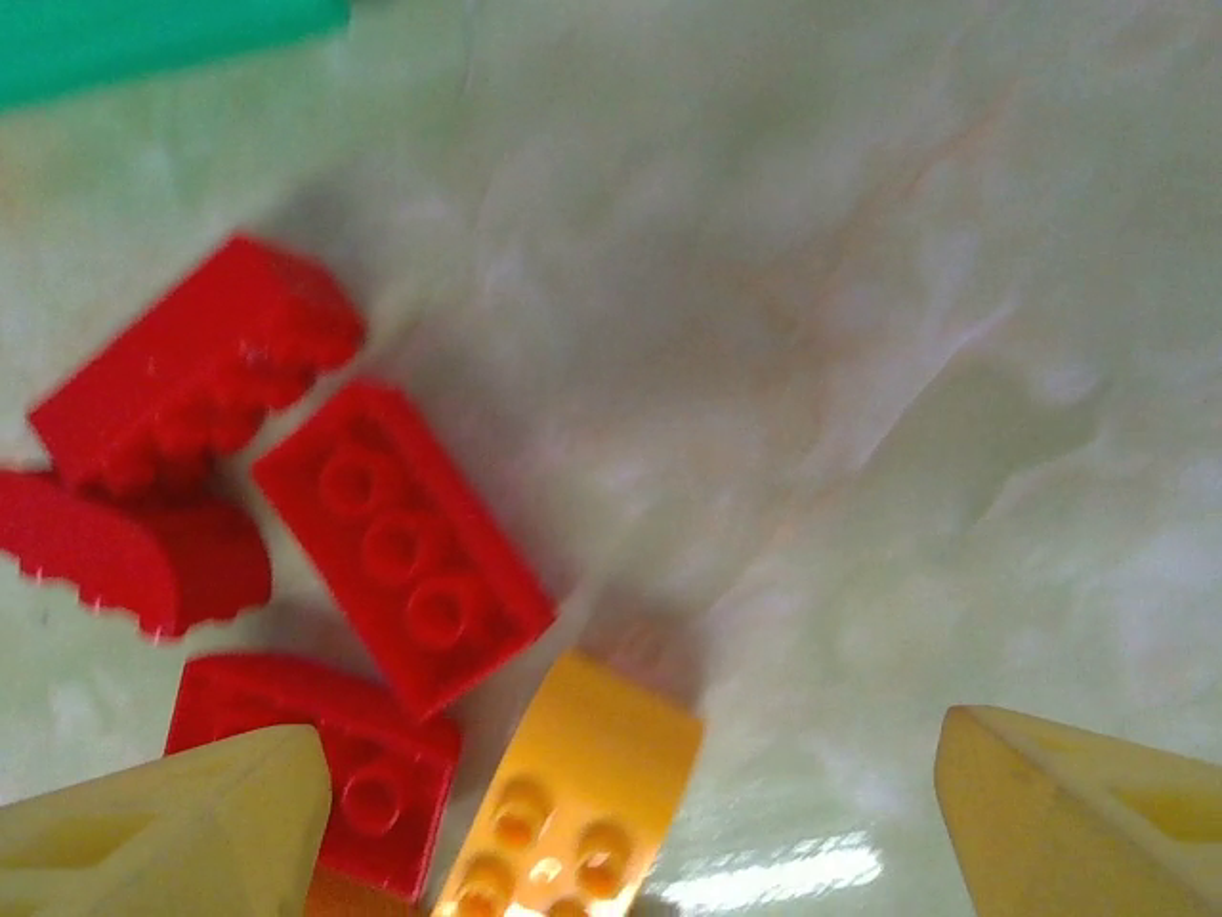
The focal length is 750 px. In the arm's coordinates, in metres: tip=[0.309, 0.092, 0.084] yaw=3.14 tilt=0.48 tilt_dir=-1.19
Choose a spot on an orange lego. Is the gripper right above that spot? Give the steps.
Orange lego: at (573, 795)
Spot straight below the gripper: (692, 629)
Error right in the image ≈ -0.017 m
Error up in the image ≈ -0.021 m
Image right, in the arm's axes = (cos(yaw), sin(yaw)) = (cos(3.14), sin(3.14)) = (-1.000, 0.002)
Image up, in the arm's axes = (-sin(yaw), cos(yaw)) = (-0.002, -1.000)
Move = error right × image right + error up × image up = -0.017 × (-1.000, 0.002) + (-0.021) × (-0.002, -1.000) = (0.017, 0.021) m
Goal = tip + move = (0.309, 0.092) + (0.017, 0.021) = (0.326, 0.113) m
Length of the move = √(0.017² + 0.021²) = 0.027 m
Lined up (within 0.02 m)? 0.027 ≥ 0.02, so no
